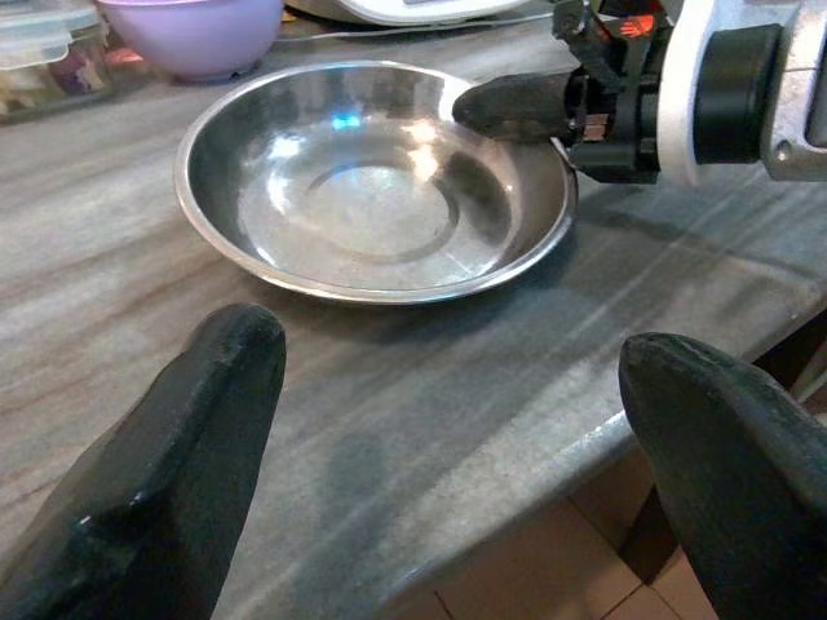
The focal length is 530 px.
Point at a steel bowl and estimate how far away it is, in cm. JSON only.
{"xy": [334, 180], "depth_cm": 25.1}
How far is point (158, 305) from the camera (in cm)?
19.9
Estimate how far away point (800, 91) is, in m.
0.161
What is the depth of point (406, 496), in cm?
14.0
